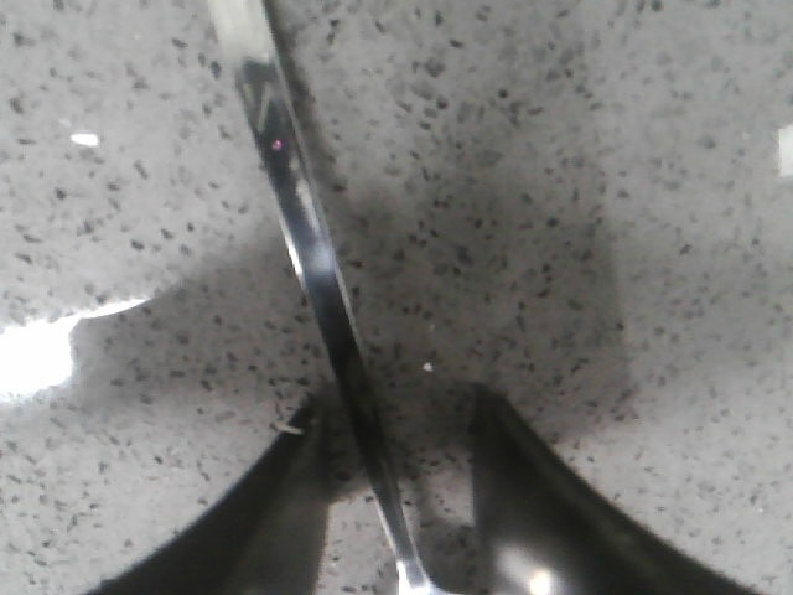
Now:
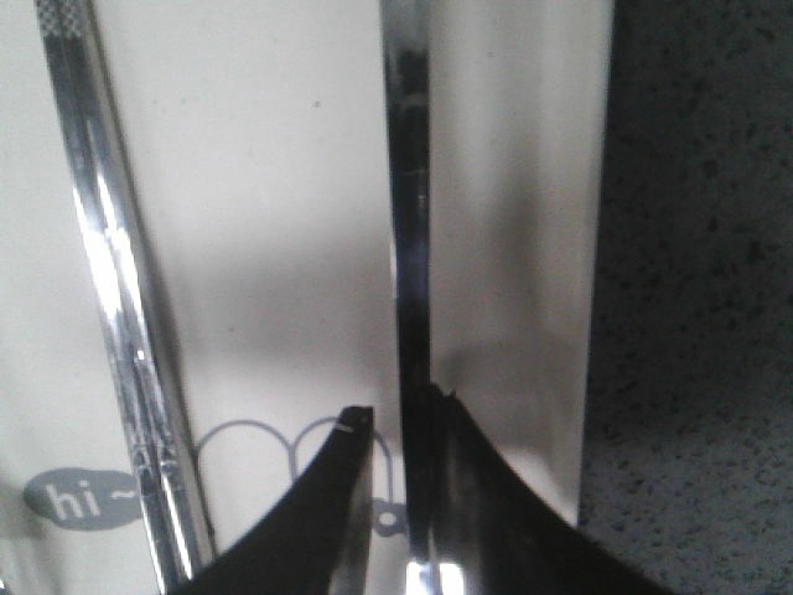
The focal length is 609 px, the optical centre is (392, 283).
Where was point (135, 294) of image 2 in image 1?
out of view
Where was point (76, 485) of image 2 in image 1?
out of view
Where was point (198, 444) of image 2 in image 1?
out of view
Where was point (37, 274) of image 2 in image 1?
out of view
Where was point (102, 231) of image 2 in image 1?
out of view
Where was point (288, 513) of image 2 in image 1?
on the gripper
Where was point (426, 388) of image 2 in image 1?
moved
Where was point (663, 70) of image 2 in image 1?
out of view
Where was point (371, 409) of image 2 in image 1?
on the gripper
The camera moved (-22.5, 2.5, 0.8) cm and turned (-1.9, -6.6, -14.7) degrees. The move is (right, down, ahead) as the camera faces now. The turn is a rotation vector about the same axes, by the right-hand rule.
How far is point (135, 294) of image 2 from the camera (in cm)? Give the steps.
Match in image 1: out of view, so can't triangulate
Depth by eye: about 13.0 cm
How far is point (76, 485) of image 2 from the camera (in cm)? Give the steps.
Match in image 1: out of view, so can't triangulate
Depth by eye: about 14.7 cm
